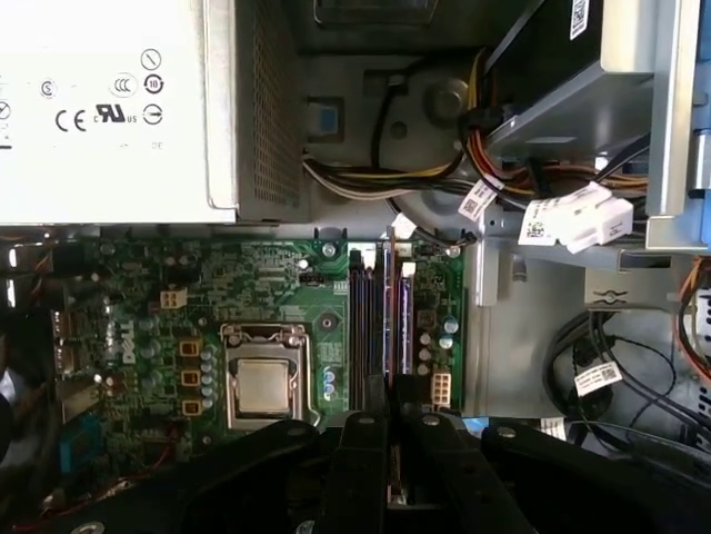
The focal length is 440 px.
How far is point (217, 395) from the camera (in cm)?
26.7
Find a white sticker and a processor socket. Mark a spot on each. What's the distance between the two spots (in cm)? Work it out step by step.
White sticker: pixel (603, 375), depth ≈ 23.7 cm
Processor socket: pixel (268, 386), depth ≈ 26.2 cm
Gap across the image ≈ 18.8 cm
Depth gap = 26.2 - 23.7 = 2.5 cm
Straight-line distance = sqrt(gap across the image^2 + depth gap^2) = sqrt(18.8^2 + 2.5^2) = 19.0 cm
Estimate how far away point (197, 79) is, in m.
0.111
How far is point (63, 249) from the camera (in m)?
0.243
